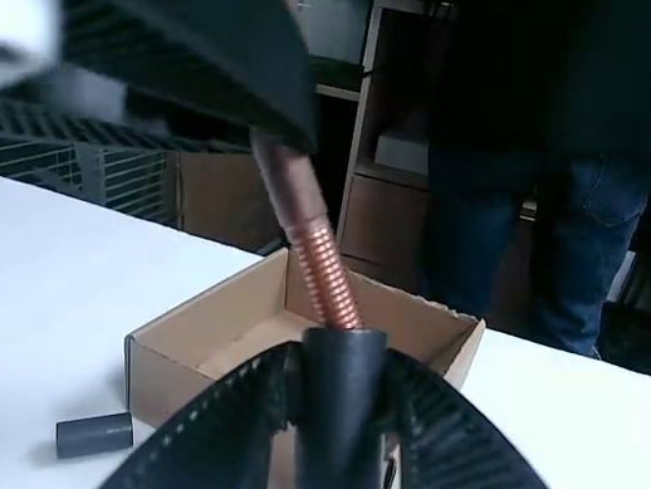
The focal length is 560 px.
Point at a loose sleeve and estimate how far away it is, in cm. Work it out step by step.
Location: (96, 433)
Opposite edges: (91, 418), (97, 454)
Span in the image = sqrt((97 - 91)^2 + (454 - 418)^2) = 36 px
Real span: about 1.8 cm
Distance = focal length * real span / span in the image = 560 * 1.8 / 36 = 28.0 cm
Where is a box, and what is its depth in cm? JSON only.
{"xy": [187, 348], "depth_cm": 33.3}
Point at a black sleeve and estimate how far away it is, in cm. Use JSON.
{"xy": [339, 412], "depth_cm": 12.4}
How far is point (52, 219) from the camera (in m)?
0.527
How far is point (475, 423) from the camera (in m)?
0.103
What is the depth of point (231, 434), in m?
0.100
